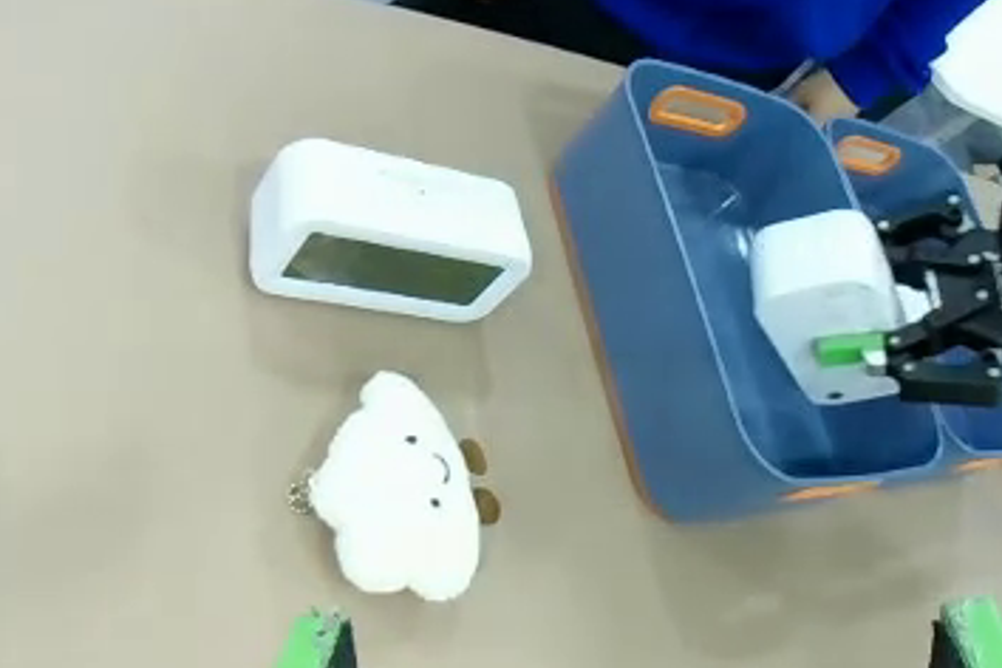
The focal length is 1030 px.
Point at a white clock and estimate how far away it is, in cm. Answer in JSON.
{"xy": [352, 225], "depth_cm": 45.2}
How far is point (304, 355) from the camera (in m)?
0.48
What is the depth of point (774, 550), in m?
0.64
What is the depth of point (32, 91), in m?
0.44
